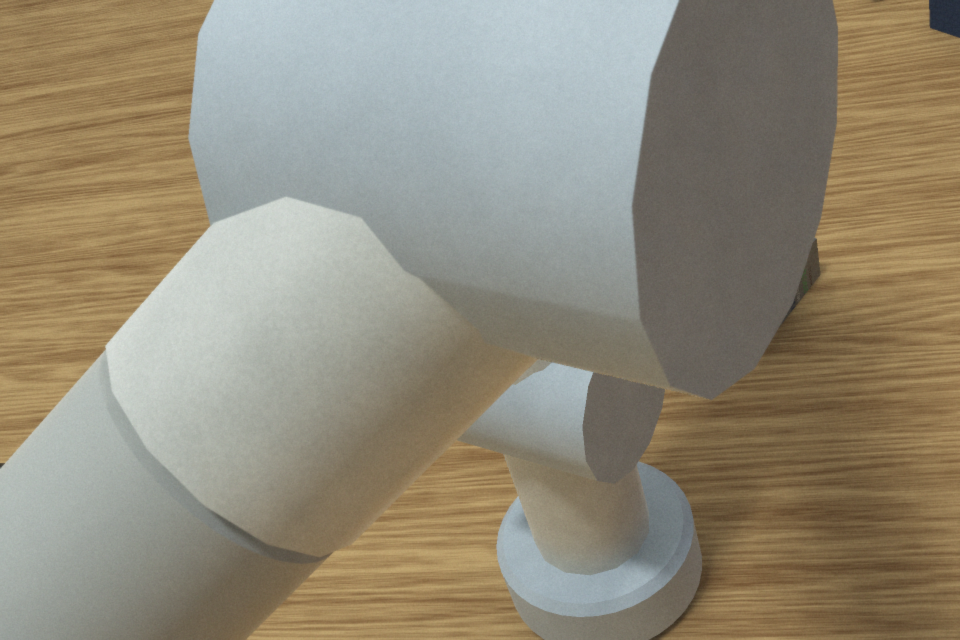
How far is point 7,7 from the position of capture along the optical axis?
1.330 metres

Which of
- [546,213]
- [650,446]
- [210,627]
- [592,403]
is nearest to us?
[546,213]

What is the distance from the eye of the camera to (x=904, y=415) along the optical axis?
625 millimetres

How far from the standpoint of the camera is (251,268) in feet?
0.610

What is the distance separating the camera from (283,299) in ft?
0.598

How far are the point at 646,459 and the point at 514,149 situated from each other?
502 mm

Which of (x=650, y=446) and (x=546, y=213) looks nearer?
(x=546, y=213)

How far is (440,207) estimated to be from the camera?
0.553ft

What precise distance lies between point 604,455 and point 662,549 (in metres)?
0.090

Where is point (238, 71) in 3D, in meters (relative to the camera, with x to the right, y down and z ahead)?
(-0.035, -0.036, 0.185)

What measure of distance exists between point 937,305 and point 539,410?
11.67 inches

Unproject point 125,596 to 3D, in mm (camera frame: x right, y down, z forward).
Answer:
(-54, 43, 196)

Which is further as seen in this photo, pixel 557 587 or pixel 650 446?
pixel 650 446

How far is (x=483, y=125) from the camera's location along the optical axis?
0.532 ft

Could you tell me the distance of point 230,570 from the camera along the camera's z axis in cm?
19.7

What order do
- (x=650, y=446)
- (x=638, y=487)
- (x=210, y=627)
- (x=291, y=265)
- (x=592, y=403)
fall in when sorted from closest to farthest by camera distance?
1. (x=291, y=265)
2. (x=210, y=627)
3. (x=592, y=403)
4. (x=638, y=487)
5. (x=650, y=446)

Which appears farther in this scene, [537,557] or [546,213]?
[537,557]

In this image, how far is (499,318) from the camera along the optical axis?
177 millimetres

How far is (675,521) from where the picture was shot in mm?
568

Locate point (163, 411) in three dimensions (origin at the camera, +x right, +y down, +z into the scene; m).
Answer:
(-0.047, 0.014, 0.190)

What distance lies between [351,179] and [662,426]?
503mm

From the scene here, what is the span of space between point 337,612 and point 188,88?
1.969 feet

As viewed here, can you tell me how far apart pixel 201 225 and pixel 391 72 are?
2.534ft
